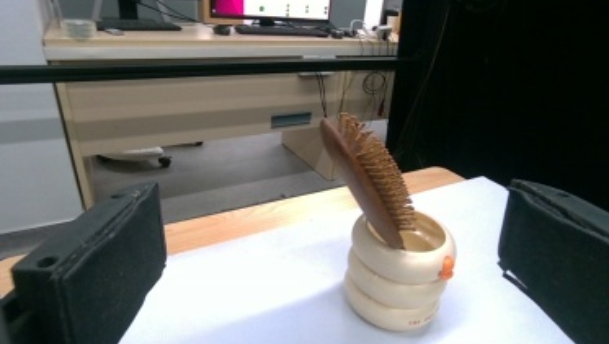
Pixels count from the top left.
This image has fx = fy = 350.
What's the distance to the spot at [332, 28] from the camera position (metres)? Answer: 1.82
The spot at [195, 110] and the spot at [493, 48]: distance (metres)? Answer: 1.27
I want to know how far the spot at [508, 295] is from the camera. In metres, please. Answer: 0.42
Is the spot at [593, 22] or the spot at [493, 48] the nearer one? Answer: spot at [593, 22]
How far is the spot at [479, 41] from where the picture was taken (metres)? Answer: 1.49
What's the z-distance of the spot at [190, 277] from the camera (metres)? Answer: 0.40
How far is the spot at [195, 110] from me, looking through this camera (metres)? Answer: 1.44
